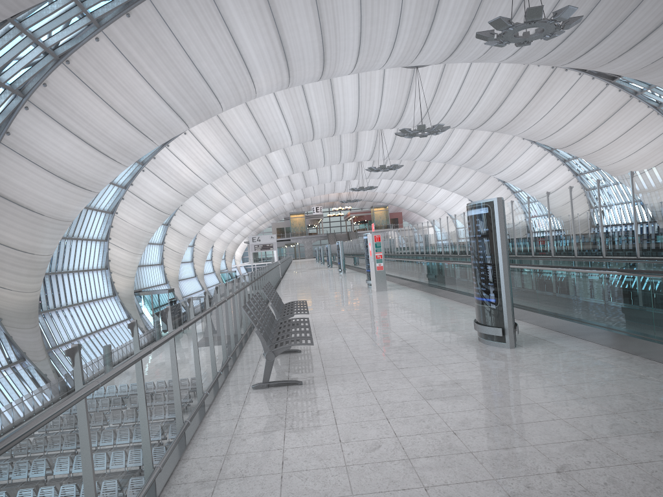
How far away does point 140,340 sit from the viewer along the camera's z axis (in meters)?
3.81

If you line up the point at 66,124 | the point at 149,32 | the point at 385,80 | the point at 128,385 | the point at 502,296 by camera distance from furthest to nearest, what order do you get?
1. the point at 385,80
2. the point at 66,124
3. the point at 149,32
4. the point at 502,296
5. the point at 128,385

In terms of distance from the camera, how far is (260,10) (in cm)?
2540

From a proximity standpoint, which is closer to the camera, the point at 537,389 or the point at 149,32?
the point at 537,389

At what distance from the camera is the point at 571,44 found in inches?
1236

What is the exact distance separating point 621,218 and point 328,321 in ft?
18.1

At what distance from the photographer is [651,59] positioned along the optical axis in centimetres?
3223

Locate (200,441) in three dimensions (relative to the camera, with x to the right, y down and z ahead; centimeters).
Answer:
(-103, 151, 451)

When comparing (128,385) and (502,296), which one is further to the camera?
(502,296)

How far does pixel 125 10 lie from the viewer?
23056 millimetres

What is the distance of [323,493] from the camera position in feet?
11.0

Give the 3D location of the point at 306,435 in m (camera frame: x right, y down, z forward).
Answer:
(-0.19, 1.44, 4.41)

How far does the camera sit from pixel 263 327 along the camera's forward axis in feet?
21.2

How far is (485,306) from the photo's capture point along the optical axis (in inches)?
293

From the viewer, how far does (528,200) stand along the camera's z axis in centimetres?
1255

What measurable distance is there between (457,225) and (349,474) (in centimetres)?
1532

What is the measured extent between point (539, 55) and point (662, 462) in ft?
111

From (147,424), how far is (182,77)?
2590 centimetres

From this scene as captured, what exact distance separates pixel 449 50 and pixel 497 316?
27890 millimetres

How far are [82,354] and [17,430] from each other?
34.2 inches

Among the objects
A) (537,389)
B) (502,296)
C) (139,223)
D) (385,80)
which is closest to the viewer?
(537,389)

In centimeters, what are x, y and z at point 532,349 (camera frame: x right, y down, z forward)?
(243, 122, 693)
